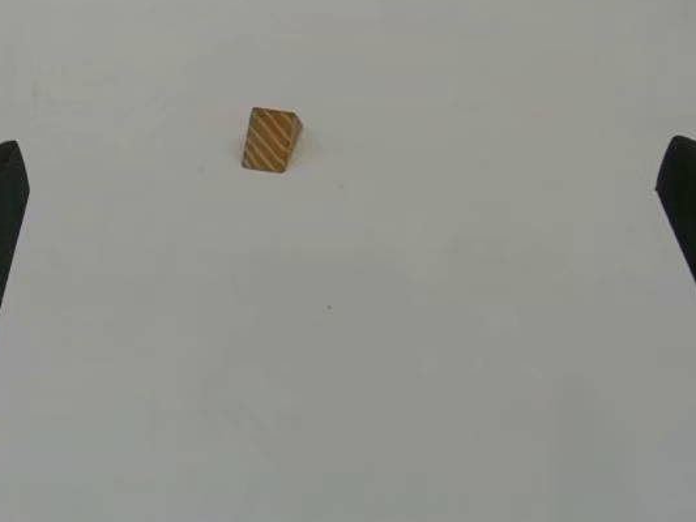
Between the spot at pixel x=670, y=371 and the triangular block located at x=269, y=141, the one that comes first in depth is the spot at pixel x=670, y=371.
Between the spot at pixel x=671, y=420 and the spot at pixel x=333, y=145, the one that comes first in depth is the spot at pixel x=671, y=420.
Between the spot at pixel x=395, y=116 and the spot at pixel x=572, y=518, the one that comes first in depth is the spot at pixel x=572, y=518.
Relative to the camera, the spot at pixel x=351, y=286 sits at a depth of 15.7 in.
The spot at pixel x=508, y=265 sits 16.3 in from the camera.
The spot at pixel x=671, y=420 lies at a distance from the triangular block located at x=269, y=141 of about 9.5 in.
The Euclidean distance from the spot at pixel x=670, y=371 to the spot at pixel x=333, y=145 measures 8.4 in.
